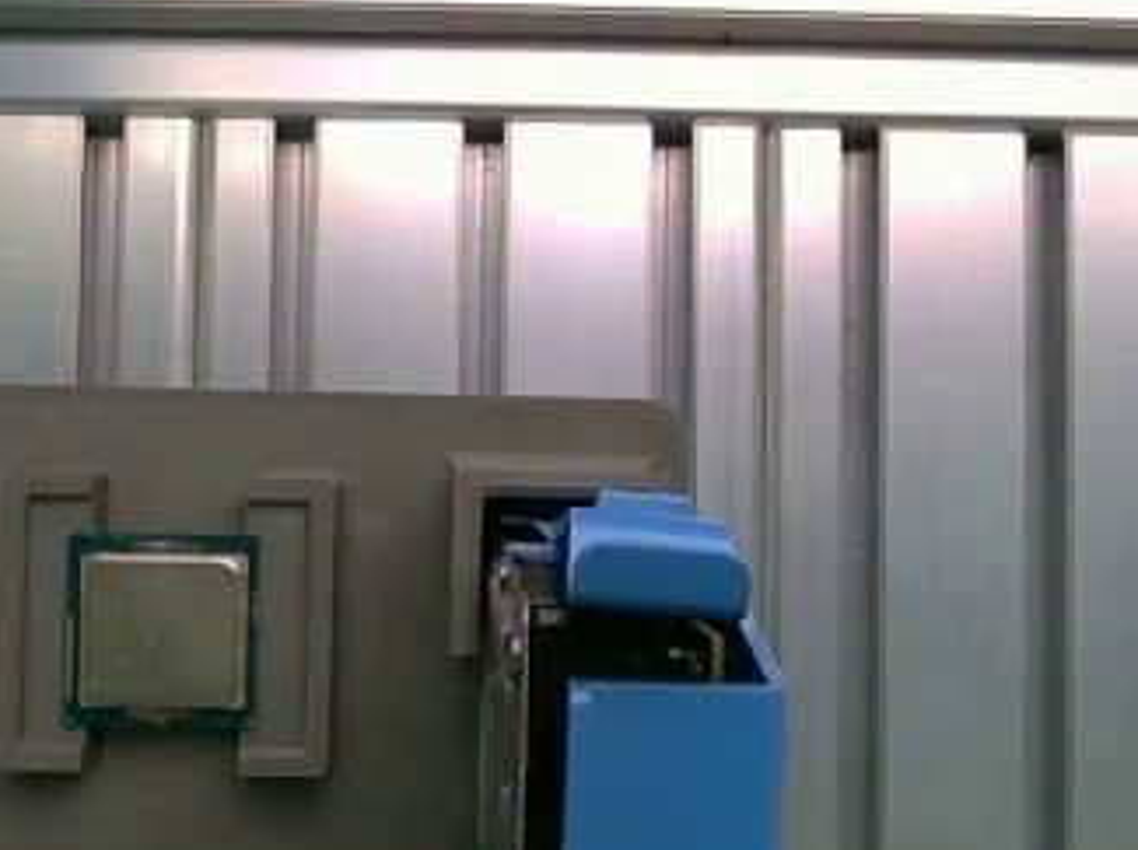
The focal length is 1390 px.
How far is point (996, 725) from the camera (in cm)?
28.8
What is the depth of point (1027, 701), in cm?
28.9
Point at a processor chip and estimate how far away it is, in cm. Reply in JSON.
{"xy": [159, 603], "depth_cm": 26.3}
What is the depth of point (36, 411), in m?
0.276
